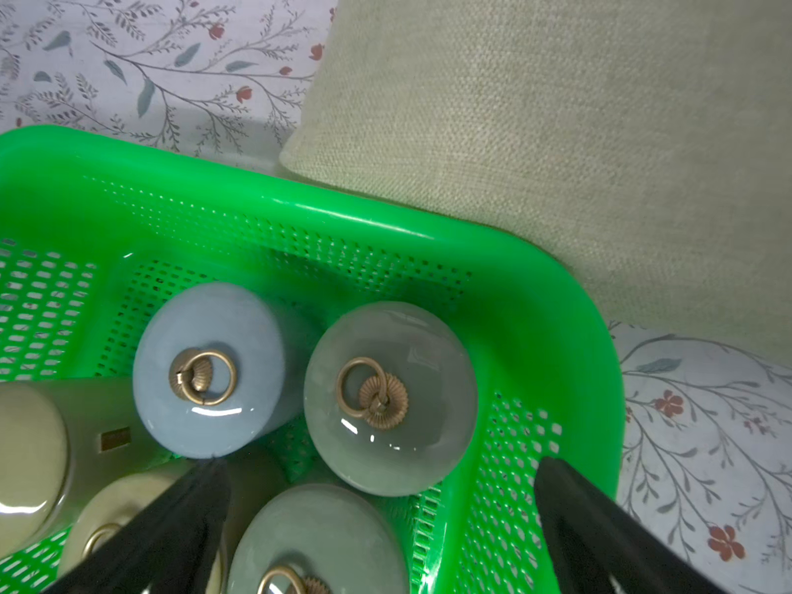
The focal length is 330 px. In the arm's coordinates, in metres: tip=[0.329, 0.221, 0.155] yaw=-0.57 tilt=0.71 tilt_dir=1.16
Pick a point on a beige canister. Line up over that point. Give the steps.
Beige canister: pixel (30, 446)
Where the gripper would land: (398, 448)
Offset right in the image ≈ -0.185 m
Offset up in the image ≈ -0.007 m
Image right, in the arm's axes = (cos(yaw), sin(yaw)) = (cos(-0.57), sin(-0.57)) = (0.842, -0.540)
Image up, in the arm's axes = (-sin(yaw), cos(yaw)) = (0.540, 0.842)
Move = offset right × image right + offset up × image up = -0.185 × (0.842, -0.540) + (-0.007) × (0.540, 0.842) = (-0.160, 0.094) m
Target = tip + move = (0.329, 0.221) + (-0.160, 0.094) = (0.169, 0.315) m
Length of the move = √((-0.160)² + 0.094²) = 0.186 m
Lined up to begin with (within 0.02 m)? 0.186 ≥ 0.02, so no
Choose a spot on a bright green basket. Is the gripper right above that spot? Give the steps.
Bright green basket: pixel (70, 227)
Where the gripper would land: (398, 448)
Offset right in the image ≈ -0.248 m
Offset up in the image ≈ 0.125 m
Image right, in the arm's axes = (cos(yaw), sin(yaw)) = (cos(-0.57), sin(-0.57)) = (0.842, -0.540)
Image up, in the arm's axes = (-sin(yaw), cos(yaw)) = (0.540, 0.842)
Move = offset right × image right + offset up × image up = -0.248 × (0.842, -0.540) + 0.125 × (0.540, 0.842) = (-0.141, 0.239) m
Target = tip + move = (0.329, 0.221) + (-0.141, 0.239) = (0.188, 0.460) m
Length of the move = √((-0.141)² + 0.239²) = 0.277 m
Lined up (within 0.02 m)? 0.277 ≥ 0.02, so no
